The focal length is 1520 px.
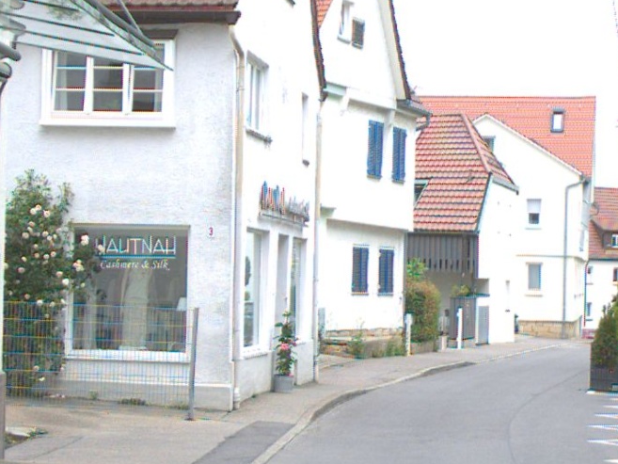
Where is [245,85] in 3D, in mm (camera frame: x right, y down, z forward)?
(-828, -1840, 20233)

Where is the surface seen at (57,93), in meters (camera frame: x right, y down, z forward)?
(-3.31, -1.73, 20.34)

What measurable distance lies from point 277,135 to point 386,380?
7.64 meters

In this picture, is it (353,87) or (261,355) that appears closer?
(261,355)

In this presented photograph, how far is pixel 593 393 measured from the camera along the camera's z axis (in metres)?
26.4

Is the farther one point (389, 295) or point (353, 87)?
point (389, 295)

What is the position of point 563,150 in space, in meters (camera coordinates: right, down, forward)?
(13.17, -4.03, 78.02)

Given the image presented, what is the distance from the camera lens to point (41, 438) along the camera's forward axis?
16.8 metres

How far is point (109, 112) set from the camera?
2503 centimetres

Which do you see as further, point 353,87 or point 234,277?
point 353,87

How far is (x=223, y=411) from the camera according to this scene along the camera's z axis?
19782 millimetres

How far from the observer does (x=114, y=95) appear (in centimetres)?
2506

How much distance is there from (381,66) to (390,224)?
3.97m

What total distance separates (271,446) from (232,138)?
506cm

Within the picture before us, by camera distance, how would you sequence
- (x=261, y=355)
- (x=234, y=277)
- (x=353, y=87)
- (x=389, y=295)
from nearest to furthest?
(x=234, y=277)
(x=261, y=355)
(x=353, y=87)
(x=389, y=295)

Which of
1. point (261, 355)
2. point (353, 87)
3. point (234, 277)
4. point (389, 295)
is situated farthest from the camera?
point (389, 295)

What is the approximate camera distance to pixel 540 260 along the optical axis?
72.3 metres

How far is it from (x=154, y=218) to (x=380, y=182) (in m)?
18.5

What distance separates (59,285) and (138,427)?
289 centimetres

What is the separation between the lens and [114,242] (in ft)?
81.9

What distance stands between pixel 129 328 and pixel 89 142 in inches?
101

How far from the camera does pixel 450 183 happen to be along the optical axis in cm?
5499

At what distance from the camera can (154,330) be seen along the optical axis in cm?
2320
